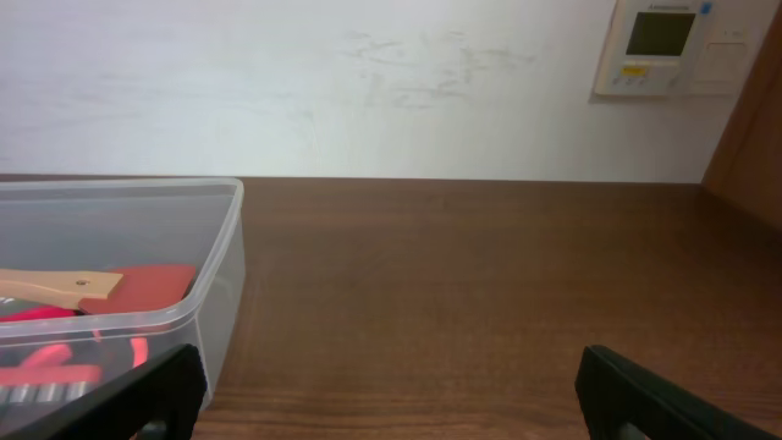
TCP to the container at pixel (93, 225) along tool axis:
25.2 cm
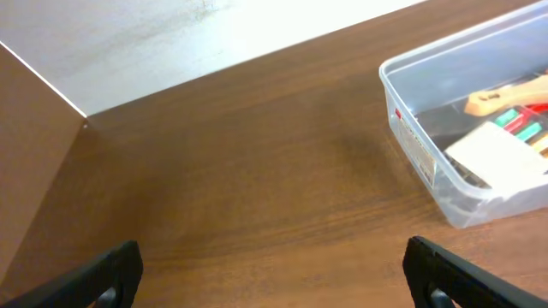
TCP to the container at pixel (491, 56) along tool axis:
27.6 cm
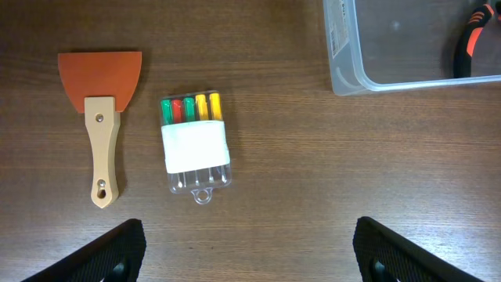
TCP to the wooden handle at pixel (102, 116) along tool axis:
20.6 cm
